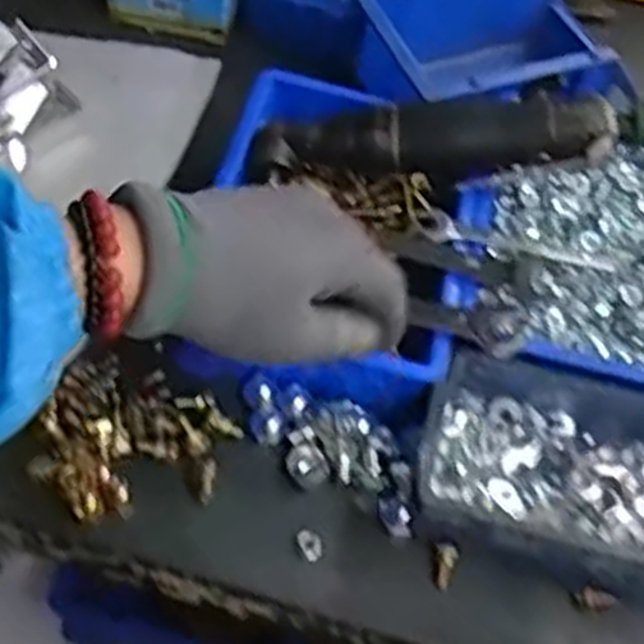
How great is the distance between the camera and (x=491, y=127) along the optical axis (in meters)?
0.557

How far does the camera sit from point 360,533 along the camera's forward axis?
1.716 ft

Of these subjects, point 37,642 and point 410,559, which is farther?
point 37,642

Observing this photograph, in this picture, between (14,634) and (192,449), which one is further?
(14,634)

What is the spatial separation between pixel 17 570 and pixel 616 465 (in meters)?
0.567

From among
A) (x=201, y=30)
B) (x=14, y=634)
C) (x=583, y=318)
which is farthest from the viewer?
(x=14, y=634)

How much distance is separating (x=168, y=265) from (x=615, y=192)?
0.330m

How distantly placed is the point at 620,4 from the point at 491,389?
1.372 ft

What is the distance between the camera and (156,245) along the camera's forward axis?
36.8cm

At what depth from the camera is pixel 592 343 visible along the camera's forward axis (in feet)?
1.764

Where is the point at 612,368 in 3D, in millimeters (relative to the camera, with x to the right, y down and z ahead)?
(150, 23, 529)

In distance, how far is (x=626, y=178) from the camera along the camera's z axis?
0.602m

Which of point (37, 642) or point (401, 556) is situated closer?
point (401, 556)

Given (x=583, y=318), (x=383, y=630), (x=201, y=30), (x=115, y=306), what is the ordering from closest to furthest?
(x=115, y=306) → (x=383, y=630) → (x=583, y=318) → (x=201, y=30)

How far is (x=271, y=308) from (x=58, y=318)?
0.283ft

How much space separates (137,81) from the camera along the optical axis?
0.669 meters

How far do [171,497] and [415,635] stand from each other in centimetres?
13.9

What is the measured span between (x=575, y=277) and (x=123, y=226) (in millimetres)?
284

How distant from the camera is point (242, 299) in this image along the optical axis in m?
0.391

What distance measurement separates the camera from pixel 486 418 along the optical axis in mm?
547

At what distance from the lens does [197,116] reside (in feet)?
2.211

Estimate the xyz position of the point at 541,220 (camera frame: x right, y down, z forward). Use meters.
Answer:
(0.126, -0.059, 0.576)

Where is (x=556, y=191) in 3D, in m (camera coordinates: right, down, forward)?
(0.139, -0.078, 0.591)
